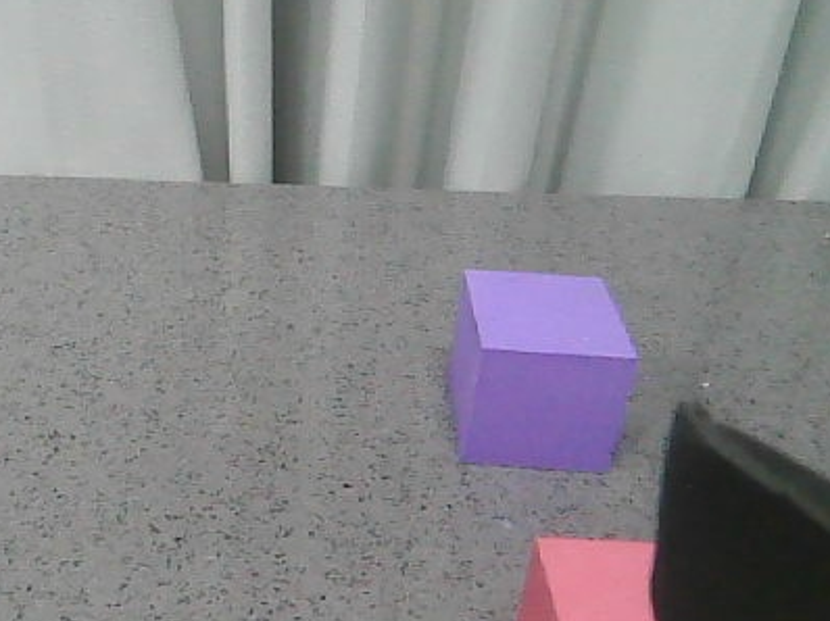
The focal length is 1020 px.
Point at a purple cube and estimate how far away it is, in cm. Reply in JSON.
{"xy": [541, 355], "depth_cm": 39.7}
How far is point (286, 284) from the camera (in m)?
0.543
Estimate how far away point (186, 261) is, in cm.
55.9
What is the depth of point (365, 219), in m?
0.612
